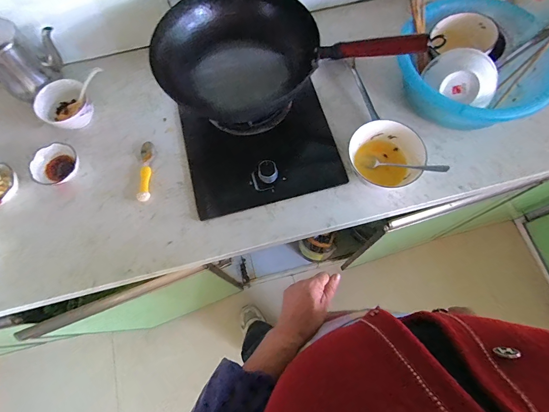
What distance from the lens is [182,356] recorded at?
1271 millimetres

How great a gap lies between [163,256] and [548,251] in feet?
5.264

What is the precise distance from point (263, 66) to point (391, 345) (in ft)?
1.953

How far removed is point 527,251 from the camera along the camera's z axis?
136.1 cm

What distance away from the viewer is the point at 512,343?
25.5 centimetres

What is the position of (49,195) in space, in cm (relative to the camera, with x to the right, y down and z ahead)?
(-48.9, -2.3, 68.1)

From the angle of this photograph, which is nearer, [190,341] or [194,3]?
[194,3]

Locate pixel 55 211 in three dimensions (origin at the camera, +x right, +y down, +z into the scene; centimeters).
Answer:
(-46.9, 1.2, 67.2)

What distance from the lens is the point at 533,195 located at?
1.276 meters

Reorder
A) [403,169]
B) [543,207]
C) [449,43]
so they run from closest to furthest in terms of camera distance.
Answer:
[403,169] → [449,43] → [543,207]

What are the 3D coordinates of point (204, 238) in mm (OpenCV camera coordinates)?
(-143, 67, 637)

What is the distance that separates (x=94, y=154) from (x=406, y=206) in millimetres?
690

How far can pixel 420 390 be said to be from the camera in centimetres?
21.5

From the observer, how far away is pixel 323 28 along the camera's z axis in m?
0.795

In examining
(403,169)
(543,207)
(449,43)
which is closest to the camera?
(403,169)

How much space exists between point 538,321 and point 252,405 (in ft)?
4.571

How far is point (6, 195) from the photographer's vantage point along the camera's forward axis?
2.104 feet

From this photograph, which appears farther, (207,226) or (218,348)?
(218,348)

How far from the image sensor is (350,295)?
131.1 cm

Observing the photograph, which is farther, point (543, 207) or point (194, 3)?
point (543, 207)

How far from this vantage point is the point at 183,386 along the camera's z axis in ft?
4.053

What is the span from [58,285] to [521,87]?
1051mm

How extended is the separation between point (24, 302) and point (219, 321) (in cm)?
80.7
